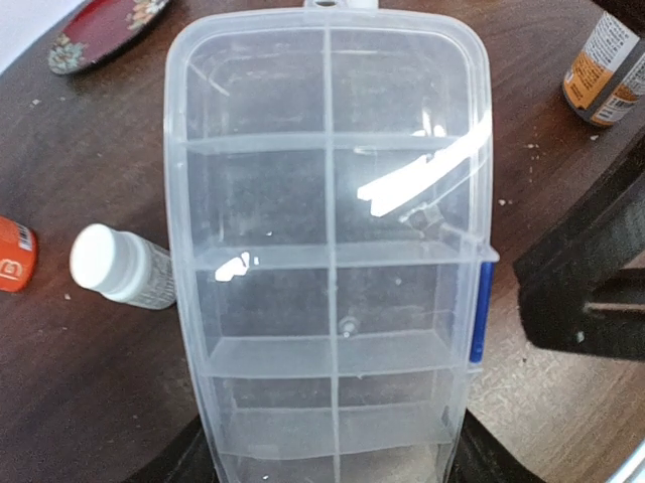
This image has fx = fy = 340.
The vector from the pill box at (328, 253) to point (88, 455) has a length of 22 cm.
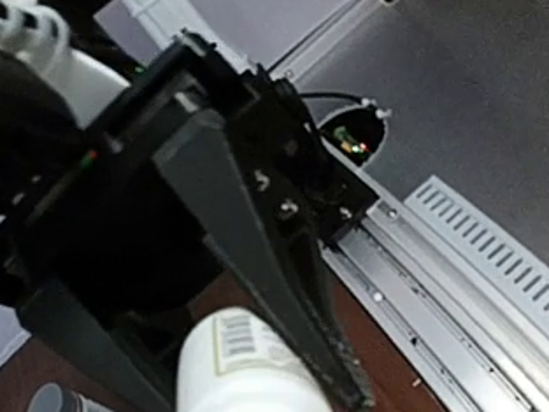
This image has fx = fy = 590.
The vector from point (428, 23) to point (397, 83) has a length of 10 cm.
